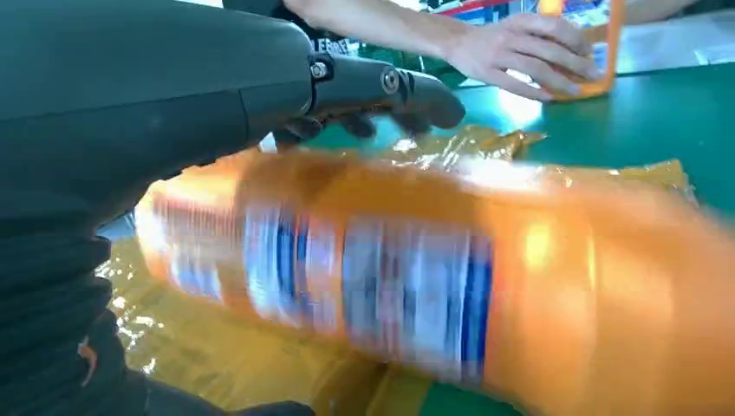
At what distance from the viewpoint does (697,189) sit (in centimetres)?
23.1

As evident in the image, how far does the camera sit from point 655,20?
0.893 m

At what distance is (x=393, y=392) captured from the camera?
168mm

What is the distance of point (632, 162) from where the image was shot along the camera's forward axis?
286mm

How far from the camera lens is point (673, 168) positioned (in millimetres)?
244

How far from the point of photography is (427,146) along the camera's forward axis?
1.433 feet

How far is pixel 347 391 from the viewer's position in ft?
0.557
